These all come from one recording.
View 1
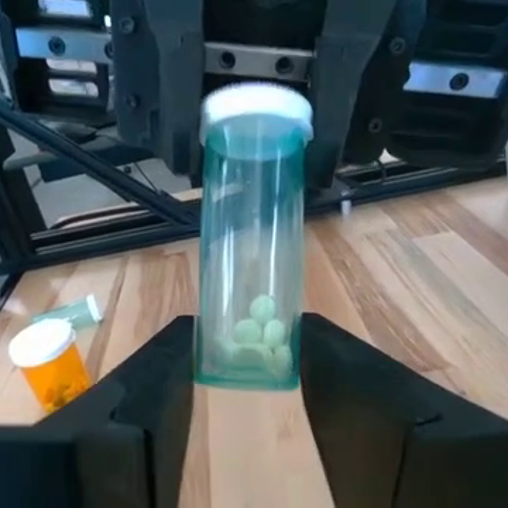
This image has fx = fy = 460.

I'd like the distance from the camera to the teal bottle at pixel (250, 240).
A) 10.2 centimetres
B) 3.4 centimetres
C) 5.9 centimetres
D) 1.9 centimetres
A
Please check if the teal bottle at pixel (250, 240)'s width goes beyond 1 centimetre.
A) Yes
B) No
A
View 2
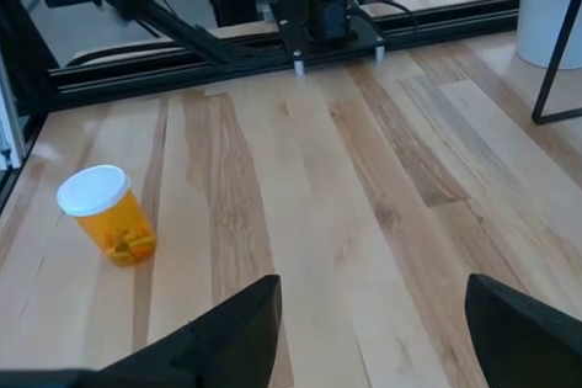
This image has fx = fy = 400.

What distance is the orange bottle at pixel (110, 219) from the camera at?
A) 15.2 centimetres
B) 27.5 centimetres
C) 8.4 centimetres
B
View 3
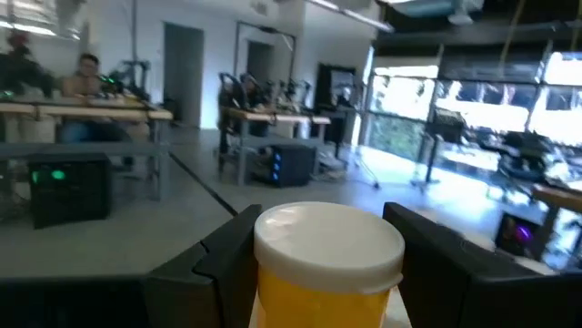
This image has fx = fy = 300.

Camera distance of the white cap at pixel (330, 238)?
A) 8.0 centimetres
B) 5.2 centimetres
A
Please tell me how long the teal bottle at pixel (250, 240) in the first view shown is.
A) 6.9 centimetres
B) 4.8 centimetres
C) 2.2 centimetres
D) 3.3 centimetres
A
